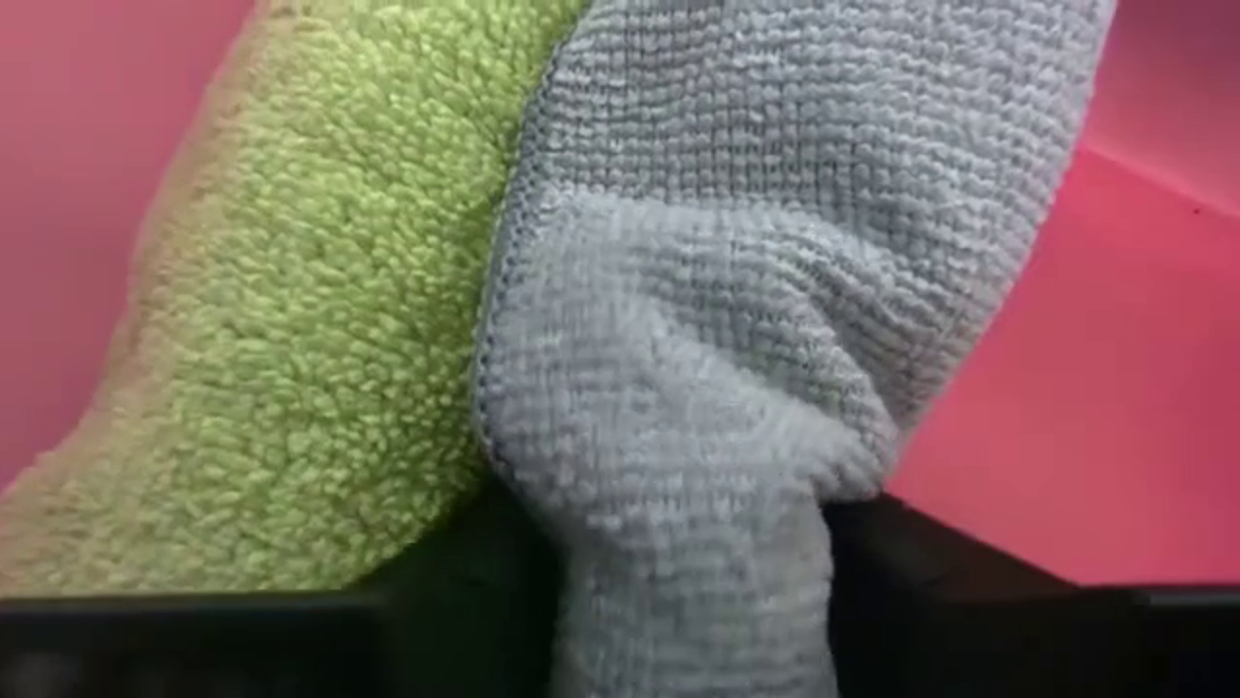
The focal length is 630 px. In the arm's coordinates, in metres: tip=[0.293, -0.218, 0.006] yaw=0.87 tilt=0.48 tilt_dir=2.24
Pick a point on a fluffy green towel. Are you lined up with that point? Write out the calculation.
Fluffy green towel: pixel (309, 332)
Spot straight below the gripper: (675, 456)
Error right in the picture ≈ -0.052 m
Error up in the picture ≈ 0.017 m
Picture right, in the arm's axes = (cos(yaw), sin(yaw)) = (cos(0.87), sin(0.87)) = (0.645, 0.764)
Picture up, in the arm's axes = (-sin(yaw), cos(yaw)) = (-0.764, 0.645)
Move = error right · picture right + error up · picture up = -0.052 · (0.645, 0.764) + 0.017 · (-0.764, 0.645) = (-0.047, -0.029) m
Goal = tip + move = (0.293, -0.218) + (-0.047, -0.029) = (0.246, -0.247) m
Length of the move = √((-0.047)² + (-0.029)²) = 0.055 m
Lined up (within 0.02 m)? 0.055 ≥ 0.02, so no
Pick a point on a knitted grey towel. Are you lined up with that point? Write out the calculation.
Knitted grey towel: pixel (777, 332)
Spot straight below the gripper: (675, 456)
Error right in the picture ≈ 0.005 m
Error up in the picture ≈ 0.017 m
Picture right, in the arm's axes = (cos(yaw), sin(yaw)) = (cos(0.87), sin(0.87)) = (0.645, 0.764)
Picture up, in the arm's axes = (-sin(yaw), cos(yaw)) = (-0.764, 0.645)
Move = error right · picture right + error up · picture up = 0.005 · (0.645, 0.764) + 0.017 · (-0.764, 0.645) = (-0.010, 0.015) m
Goal = tip + move = (0.293, -0.218) + (-0.010, 0.015) = (0.283, -0.203) m
Length of the move = √((-0.010)² + 0.015²) = 0.018 m
Lined up (within 0.02 m)? 0.018 < 0.02, so yes
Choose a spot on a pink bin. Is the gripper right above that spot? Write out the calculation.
Pink bin: pixel (1008, 427)
Spot straight below the gripper: (675, 456)
Error right in the picture ≈ 0.077 m
Error up in the picture ≈ 0.005 m
Picture right, in the arm's axes = (cos(yaw), sin(yaw)) = (cos(0.87), sin(0.87)) = (0.645, 0.764)
Picture up, in the arm's axes = (-sin(yaw), cos(yaw)) = (-0.764, 0.645)
Move = error right · picture right + error up · picture up = 0.077 · (0.645, 0.764) + 0.005 · (-0.764, 0.645) = (0.046, 0.062) m
Goal = tip + move = (0.293, -0.218) + (0.046, 0.062) = (0.339, -0.156) m
Length of the move = √(0.046² + 0.062²) = 0.077 m
Lined up (within 0.02 m)? 0.077 ≥ 0.02, so no
